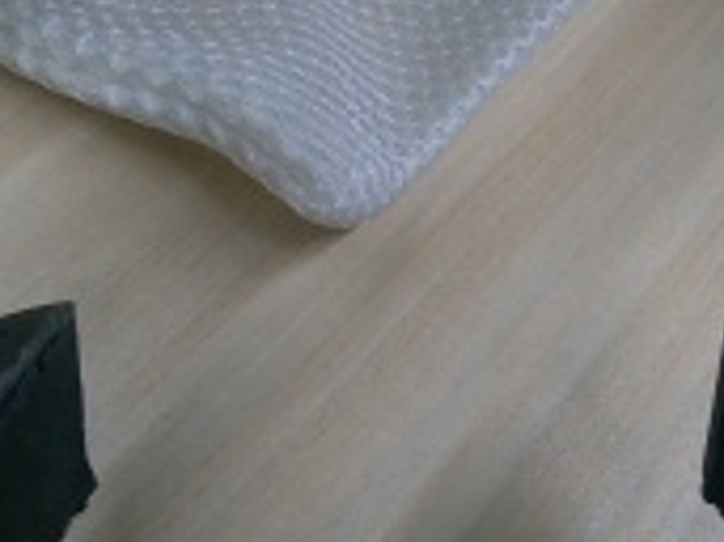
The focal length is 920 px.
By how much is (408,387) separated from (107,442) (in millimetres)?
41

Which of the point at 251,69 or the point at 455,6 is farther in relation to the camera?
the point at 455,6

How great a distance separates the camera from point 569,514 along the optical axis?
0.12 metres

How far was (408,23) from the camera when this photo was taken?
0.15m

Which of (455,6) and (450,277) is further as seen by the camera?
(455,6)

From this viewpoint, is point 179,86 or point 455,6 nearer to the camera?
point 179,86

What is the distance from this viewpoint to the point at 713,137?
15.6 cm

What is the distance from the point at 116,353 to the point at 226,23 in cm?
5.4

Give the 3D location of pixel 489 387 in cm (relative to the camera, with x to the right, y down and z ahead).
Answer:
(1.7, 1.6, 12.9)

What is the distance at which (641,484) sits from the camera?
12.6 centimetres

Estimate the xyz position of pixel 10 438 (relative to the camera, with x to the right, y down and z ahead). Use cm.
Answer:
(-2.7, 1.3, 6.8)

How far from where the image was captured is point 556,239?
142 mm

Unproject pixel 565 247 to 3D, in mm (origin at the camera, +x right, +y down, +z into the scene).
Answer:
(31, -3, 142)

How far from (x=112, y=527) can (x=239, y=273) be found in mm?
39

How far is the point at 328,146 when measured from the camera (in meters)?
0.13

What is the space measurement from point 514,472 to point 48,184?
77 millimetres

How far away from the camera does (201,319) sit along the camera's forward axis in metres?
0.13

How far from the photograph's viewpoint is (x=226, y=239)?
133 mm

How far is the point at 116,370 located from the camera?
0.397 feet

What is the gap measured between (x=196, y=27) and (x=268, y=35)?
1.1cm
